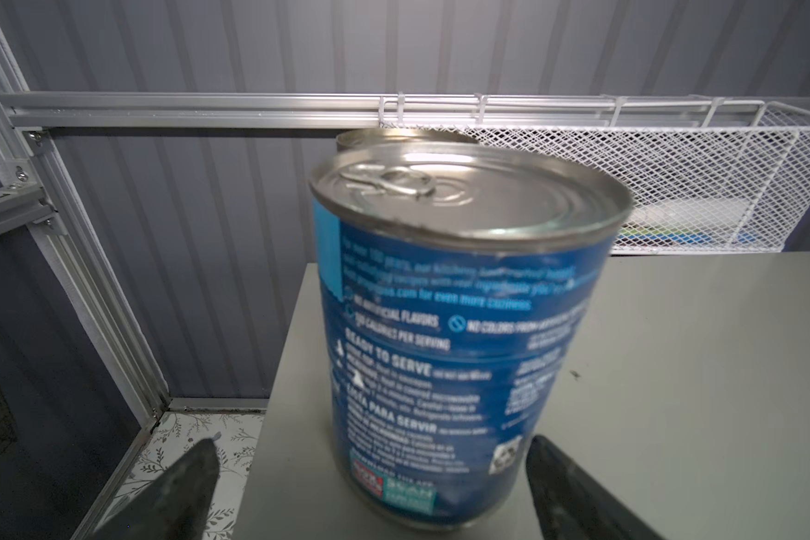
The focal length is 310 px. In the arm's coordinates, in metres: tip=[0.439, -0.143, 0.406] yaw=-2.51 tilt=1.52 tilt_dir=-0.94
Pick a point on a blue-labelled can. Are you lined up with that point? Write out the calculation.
Blue-labelled can: at (482, 281)
Where the gripper would land if it went straight down: (368, 456)
Gap right in the picture: about 0.022 m
Gap up in the picture: about -0.004 m
Picture right, in the arm's axes = (cos(yaw), sin(yaw)) = (cos(-2.51), sin(-2.51)) = (-0.807, -0.590)
Picture up, in the arm's axes = (-sin(yaw), cos(yaw)) = (0.590, -0.807)
Move = gap right * picture right + gap up * picture up = 0.022 * (-0.807, -0.590) + (-0.004) * (0.590, -0.807) = (-0.020, -0.010) m
Target = tip + move = (0.439, -0.143) + (-0.020, -0.010) = (0.419, -0.153) m
Length of the move = sqrt((-0.020)^2 + (-0.010)^2) = 0.022 m
Lined up (within 0.02 m)? 0.022 >= 0.02, so no
